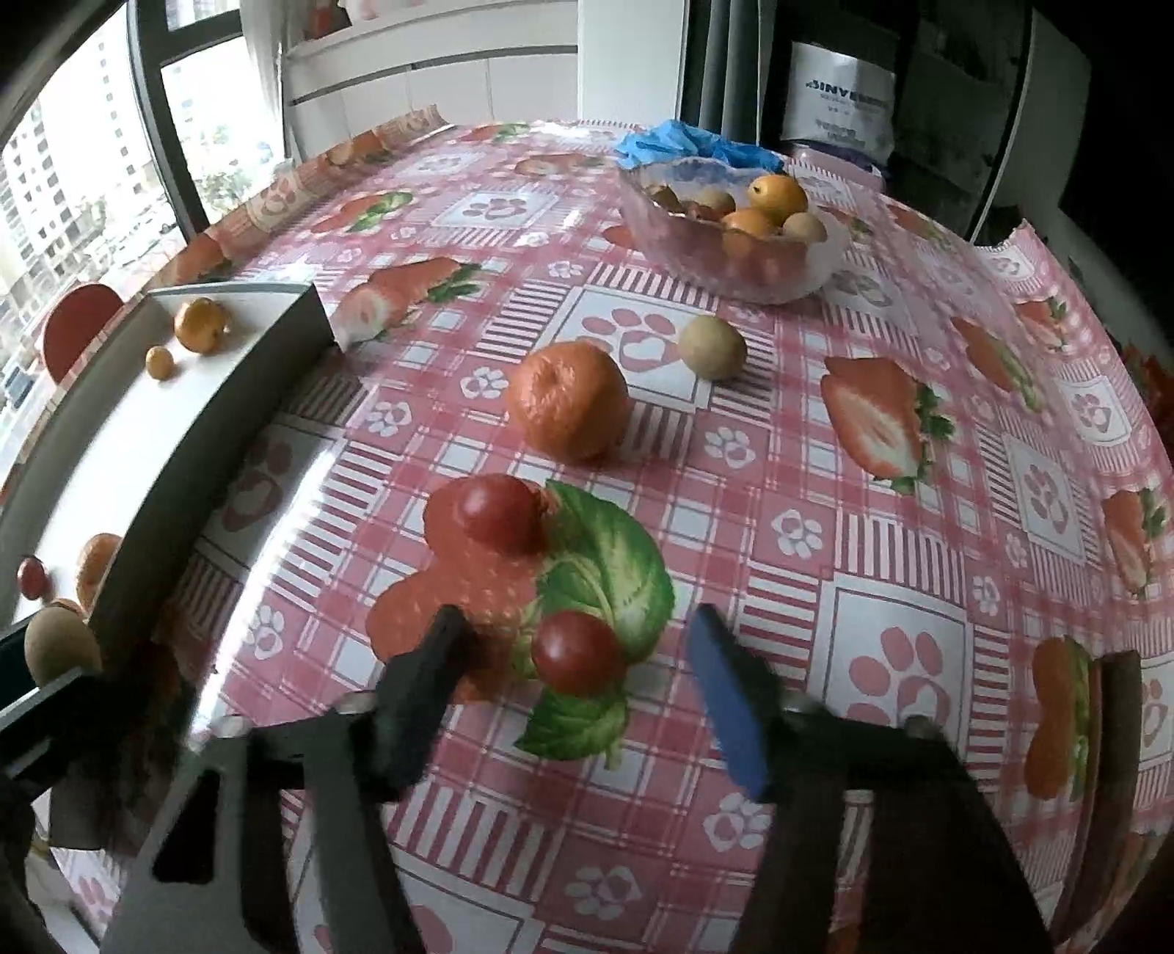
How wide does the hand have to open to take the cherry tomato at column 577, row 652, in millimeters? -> Approx. 22 millimeters
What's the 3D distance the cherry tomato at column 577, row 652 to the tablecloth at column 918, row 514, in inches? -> Approx. 5.6 inches
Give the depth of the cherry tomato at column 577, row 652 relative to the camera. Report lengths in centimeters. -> Approx. 10.5 centimeters
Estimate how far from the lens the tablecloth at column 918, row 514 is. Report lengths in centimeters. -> Approx. 14.1 centimeters
